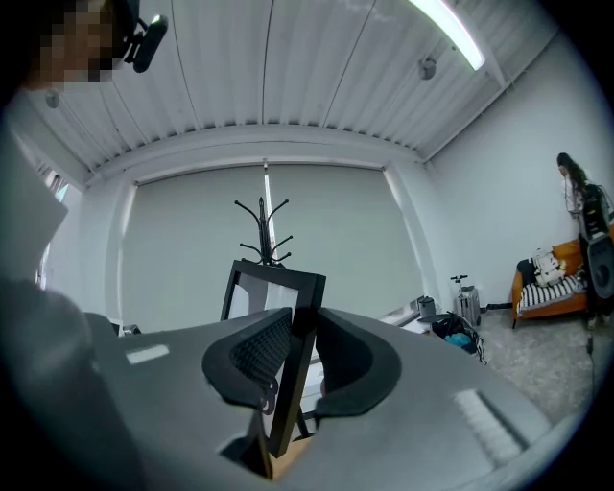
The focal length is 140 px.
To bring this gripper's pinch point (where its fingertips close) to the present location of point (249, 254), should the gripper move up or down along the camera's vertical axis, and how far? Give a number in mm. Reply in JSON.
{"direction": "down", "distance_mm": 77}

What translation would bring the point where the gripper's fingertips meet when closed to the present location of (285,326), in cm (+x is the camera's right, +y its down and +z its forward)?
(-0.9, 1.2, -0.8)

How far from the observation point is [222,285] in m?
1.112

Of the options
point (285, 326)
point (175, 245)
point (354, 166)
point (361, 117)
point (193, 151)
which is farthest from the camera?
point (354, 166)

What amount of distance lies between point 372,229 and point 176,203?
2.206 metres

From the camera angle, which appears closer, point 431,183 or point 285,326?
point 285,326

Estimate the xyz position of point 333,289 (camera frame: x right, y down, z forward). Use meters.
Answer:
(0.250, 0.463, 1.312)

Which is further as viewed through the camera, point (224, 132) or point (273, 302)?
point (224, 132)

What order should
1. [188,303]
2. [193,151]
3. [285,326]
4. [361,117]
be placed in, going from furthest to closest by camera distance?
[361,117] → [193,151] → [188,303] → [285,326]

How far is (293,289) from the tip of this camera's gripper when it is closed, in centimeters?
1.7

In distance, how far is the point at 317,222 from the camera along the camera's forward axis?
1.471 meters

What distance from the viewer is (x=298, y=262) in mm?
1318

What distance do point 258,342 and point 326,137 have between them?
6.382 feet

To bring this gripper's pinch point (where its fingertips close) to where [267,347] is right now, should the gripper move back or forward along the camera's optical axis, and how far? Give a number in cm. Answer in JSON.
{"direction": "back", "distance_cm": 2.9}

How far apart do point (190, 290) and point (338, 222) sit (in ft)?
5.155

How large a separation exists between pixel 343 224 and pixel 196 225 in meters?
1.506

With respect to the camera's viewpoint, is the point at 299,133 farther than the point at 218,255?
Yes

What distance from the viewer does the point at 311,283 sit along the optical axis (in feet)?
0.367

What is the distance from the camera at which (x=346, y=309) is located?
1282mm

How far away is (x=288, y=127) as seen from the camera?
1436 mm

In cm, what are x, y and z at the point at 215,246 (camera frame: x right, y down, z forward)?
(-82.8, 6.3, 118.8)

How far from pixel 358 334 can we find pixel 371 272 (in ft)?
5.120

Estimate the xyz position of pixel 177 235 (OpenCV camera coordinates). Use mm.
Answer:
(-1254, -44, 1127)

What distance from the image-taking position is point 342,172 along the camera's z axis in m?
1.775

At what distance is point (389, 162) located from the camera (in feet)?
6.195

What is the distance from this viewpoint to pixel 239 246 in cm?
123.7

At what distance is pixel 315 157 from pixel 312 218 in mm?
797
